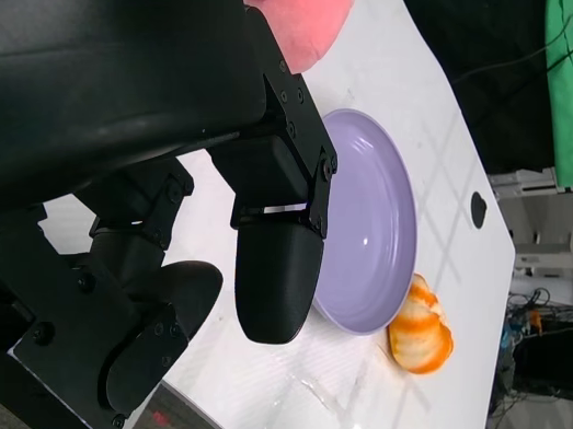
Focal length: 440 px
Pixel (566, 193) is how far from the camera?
Depth: 0.999 m.
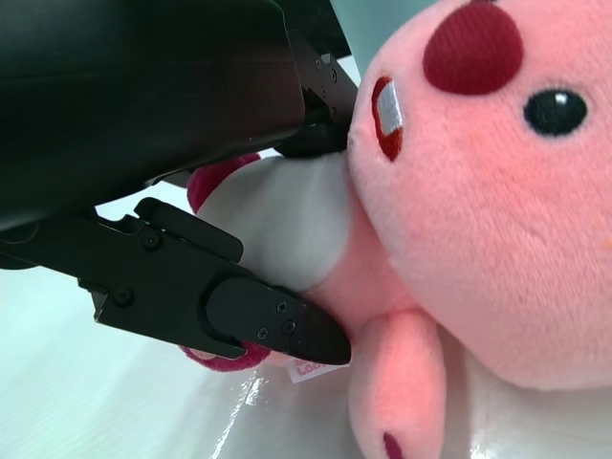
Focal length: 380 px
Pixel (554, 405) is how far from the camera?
Depth: 0.111 m.
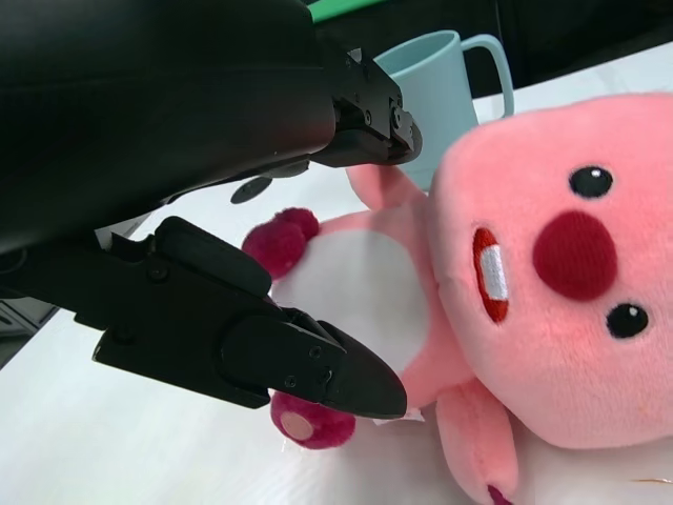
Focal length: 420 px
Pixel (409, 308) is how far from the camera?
Depth: 0.136 m.
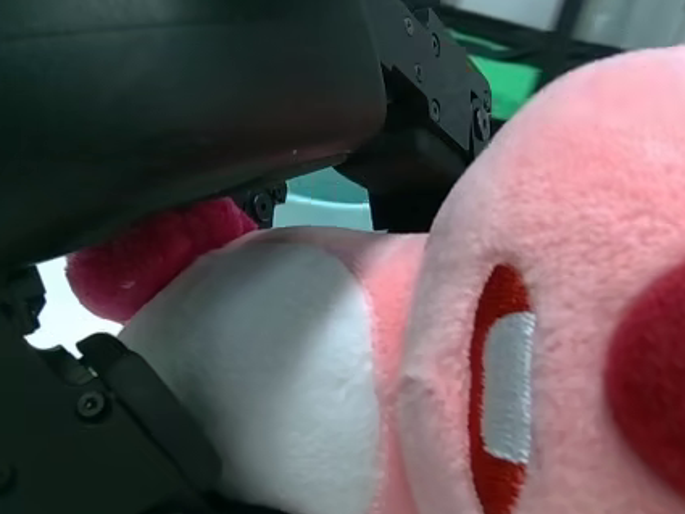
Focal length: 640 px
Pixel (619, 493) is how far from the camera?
Depth: 0.060 m.
